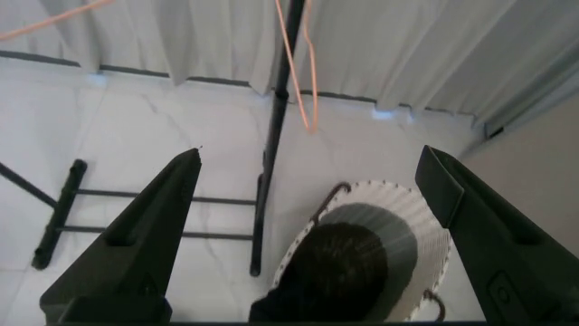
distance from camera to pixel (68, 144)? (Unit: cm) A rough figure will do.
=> Maybe 119 cm.
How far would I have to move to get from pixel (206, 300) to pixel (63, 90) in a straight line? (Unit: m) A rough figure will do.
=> The distance is about 1.13 m.
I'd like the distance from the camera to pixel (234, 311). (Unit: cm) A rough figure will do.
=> About 100 cm from the camera.
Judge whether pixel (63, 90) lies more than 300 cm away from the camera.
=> nope
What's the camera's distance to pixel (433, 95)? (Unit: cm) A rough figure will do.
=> 140 cm, roughly.
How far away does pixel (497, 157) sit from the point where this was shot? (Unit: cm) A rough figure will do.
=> Roughly 128 cm from the viewpoint.
